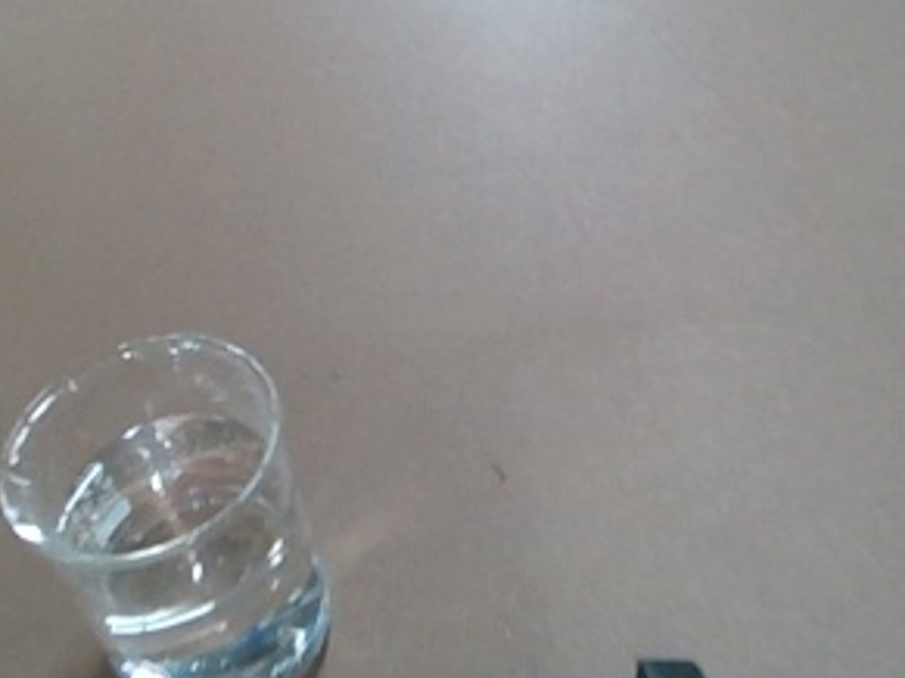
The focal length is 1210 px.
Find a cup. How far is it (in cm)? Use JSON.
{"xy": [147, 480], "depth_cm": 22.5}
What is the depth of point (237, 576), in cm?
20.4
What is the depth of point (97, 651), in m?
0.239
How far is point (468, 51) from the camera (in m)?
0.376
